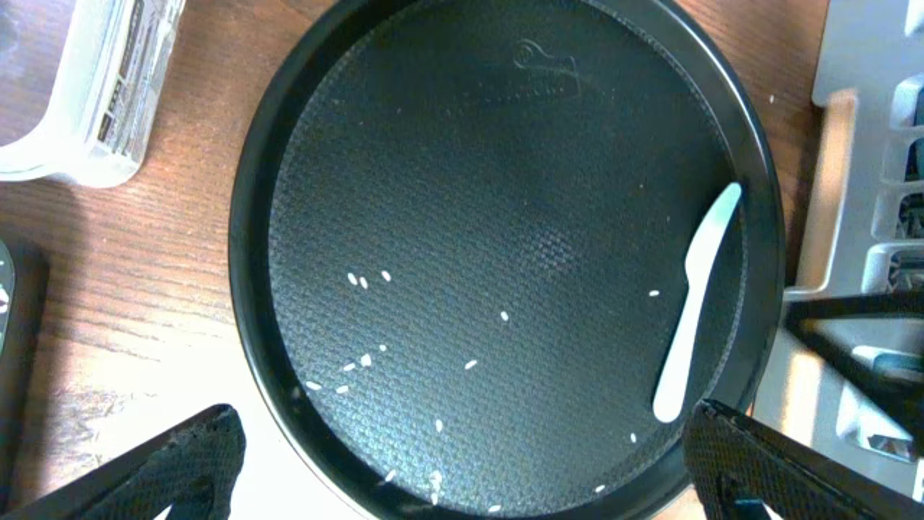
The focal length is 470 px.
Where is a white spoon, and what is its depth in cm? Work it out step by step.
Position in the image: (708, 239)
Edge pixels: (659, 419), (722, 193)
Size in pixels = sqrt((722 - 659)^2 + (419 - 193)^2) = 235 px
Physical size ≈ 16.5 cm
Depth = focal length * physical size / size in pixels = 470 * 16.5 / 235 = 33.0 cm
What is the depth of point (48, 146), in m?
0.156
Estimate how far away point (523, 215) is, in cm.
28.5
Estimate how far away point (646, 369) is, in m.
0.316
